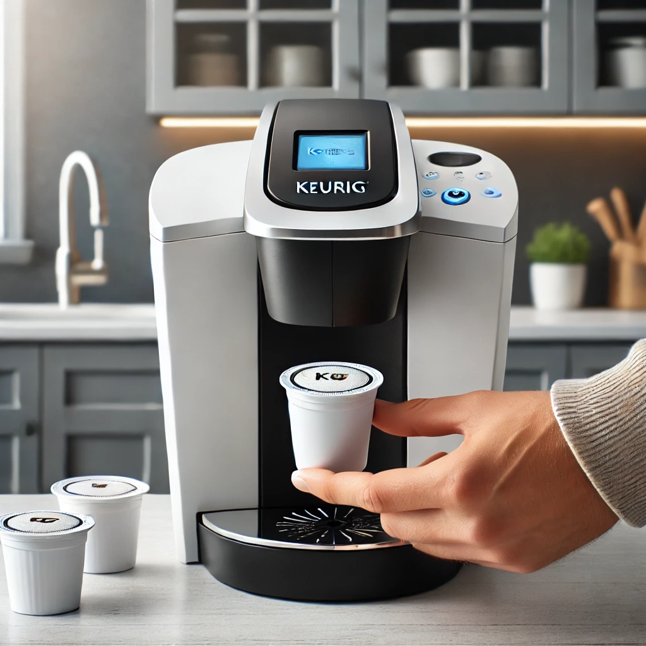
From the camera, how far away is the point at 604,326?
6.14ft

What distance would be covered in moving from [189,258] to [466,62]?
171 cm

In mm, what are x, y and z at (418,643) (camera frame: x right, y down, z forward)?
(67, 223, 548)

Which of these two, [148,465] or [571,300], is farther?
[571,300]

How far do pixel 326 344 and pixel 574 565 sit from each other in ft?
0.97

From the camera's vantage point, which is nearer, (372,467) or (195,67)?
(372,467)

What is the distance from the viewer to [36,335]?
71.1 inches

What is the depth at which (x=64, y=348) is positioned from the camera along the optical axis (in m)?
1.82

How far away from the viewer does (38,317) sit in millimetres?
2193

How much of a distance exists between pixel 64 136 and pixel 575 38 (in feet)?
4.99

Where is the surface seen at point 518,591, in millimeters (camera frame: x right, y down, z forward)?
(159, 219, 640)

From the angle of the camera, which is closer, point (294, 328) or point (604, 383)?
point (604, 383)

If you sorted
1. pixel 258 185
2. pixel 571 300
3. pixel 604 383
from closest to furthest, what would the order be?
1. pixel 604 383
2. pixel 258 185
3. pixel 571 300

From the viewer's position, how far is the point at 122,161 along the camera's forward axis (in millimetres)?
2428

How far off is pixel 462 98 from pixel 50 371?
4.21 ft

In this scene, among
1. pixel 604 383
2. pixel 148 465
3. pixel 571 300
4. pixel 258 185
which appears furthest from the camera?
pixel 571 300

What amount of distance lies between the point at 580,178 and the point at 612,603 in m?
2.06

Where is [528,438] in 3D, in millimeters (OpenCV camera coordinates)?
(137, 77, 522)

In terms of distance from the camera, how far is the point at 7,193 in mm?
2402

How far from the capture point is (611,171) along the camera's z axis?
2.47 metres

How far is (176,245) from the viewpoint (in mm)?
670

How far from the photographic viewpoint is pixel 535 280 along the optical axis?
235 cm

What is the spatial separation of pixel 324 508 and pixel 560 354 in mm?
1279
